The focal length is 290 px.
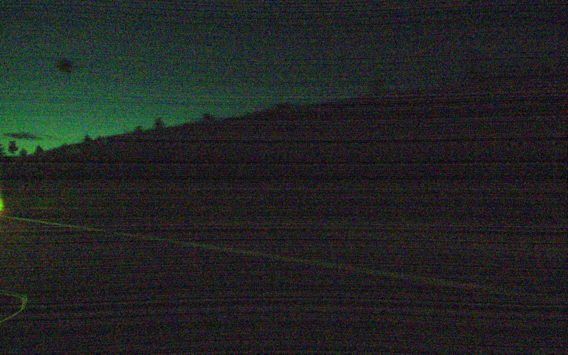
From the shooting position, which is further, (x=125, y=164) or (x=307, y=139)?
(x=125, y=164)

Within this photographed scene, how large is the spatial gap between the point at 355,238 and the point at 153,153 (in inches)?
1090

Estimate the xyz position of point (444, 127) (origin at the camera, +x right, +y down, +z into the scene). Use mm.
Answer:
(9589, -3204, 17436)

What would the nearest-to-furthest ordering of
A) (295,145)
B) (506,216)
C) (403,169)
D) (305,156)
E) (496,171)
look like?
(506,216), (496,171), (403,169), (305,156), (295,145)

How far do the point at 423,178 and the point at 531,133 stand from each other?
545cm

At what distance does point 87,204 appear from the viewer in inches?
795

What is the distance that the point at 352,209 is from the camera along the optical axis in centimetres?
1268

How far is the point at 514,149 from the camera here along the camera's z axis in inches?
518

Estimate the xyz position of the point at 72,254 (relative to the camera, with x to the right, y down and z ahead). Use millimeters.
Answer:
(-4591, 1502, 6305)

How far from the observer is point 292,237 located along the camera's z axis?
8.26 meters

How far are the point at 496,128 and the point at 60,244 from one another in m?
19.3

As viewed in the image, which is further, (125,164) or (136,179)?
(125,164)

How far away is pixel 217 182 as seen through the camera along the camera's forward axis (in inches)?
806

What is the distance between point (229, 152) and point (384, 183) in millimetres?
14696

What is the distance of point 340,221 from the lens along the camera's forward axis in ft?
39.1

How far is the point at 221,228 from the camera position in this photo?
10061 millimetres

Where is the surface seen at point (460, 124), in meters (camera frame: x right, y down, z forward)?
(10.41, -3.29, 17.19)

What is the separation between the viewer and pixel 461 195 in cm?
1174

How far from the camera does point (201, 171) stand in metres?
23.5

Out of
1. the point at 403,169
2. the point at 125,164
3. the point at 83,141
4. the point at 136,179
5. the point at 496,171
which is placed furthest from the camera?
the point at 83,141

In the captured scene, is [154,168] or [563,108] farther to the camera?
[154,168]

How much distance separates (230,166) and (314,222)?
13274 mm

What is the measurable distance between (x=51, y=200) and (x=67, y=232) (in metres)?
19.3
